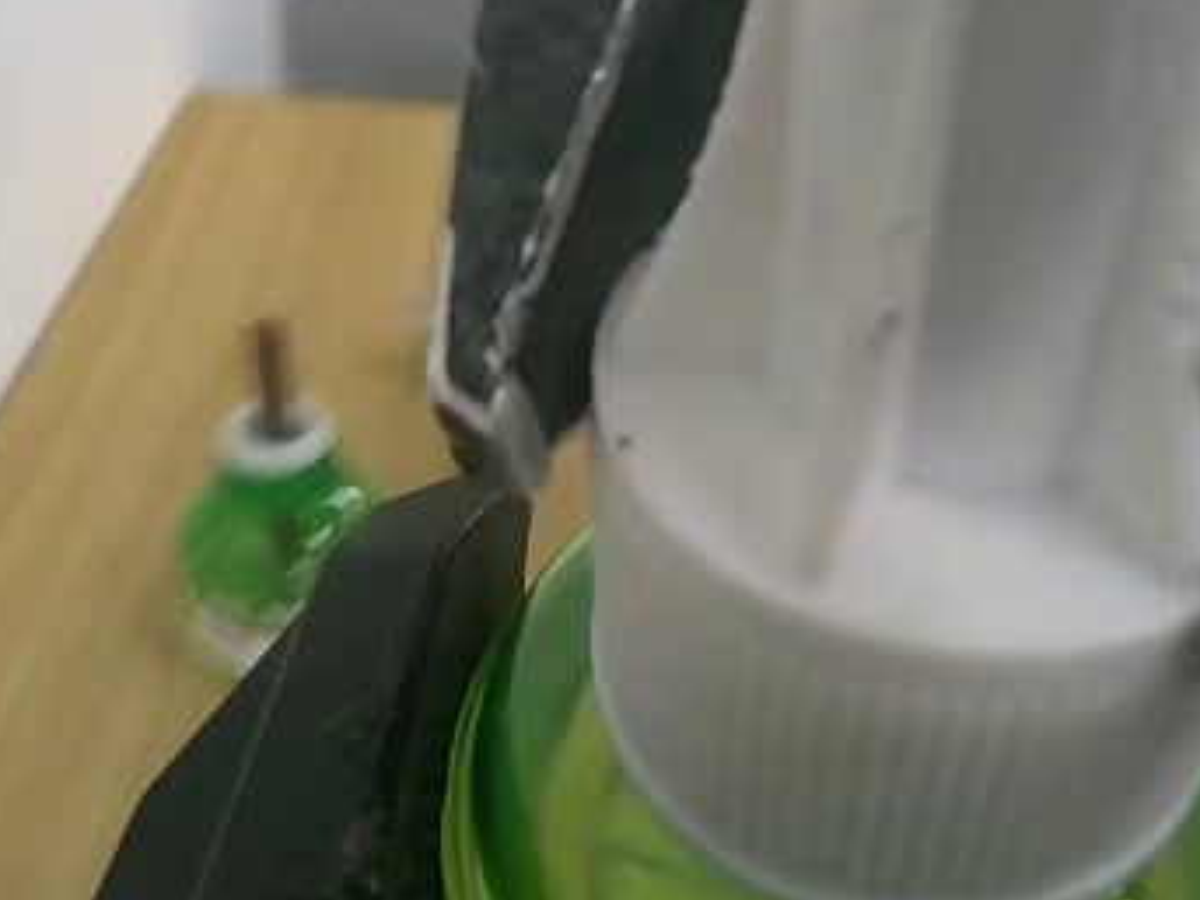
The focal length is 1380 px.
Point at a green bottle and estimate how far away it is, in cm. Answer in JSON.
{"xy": [281, 499], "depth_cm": 28.3}
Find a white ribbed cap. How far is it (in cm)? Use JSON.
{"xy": [820, 576], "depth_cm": 5.2}
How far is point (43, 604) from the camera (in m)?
0.299
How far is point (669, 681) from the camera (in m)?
0.056
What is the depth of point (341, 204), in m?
0.467
